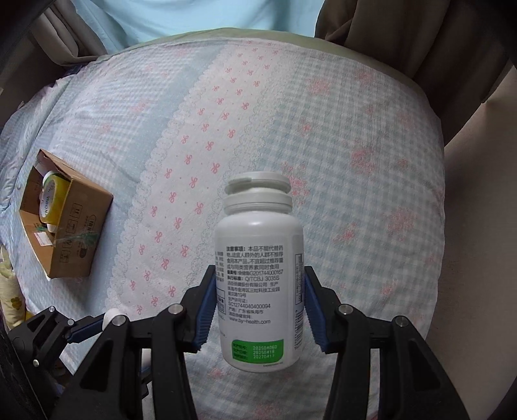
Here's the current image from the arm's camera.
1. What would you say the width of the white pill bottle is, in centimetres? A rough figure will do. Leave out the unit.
4
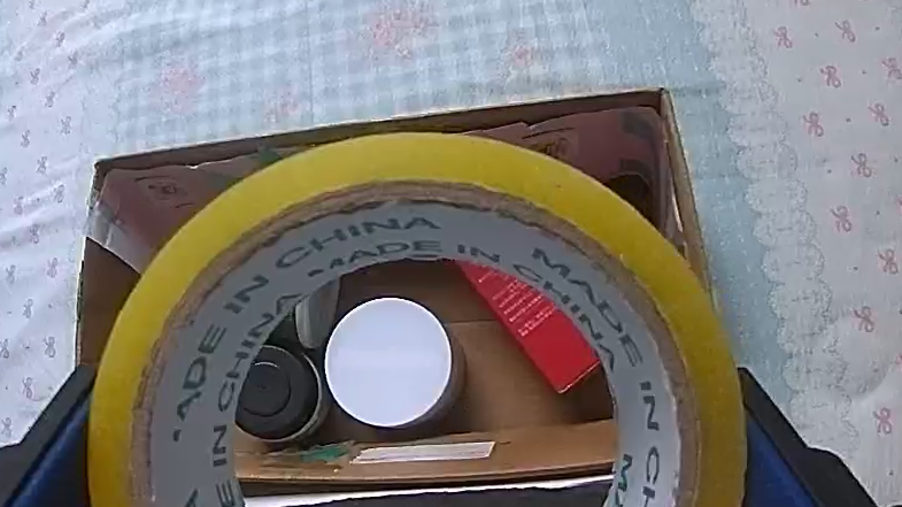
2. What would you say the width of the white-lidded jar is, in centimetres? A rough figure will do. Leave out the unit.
7
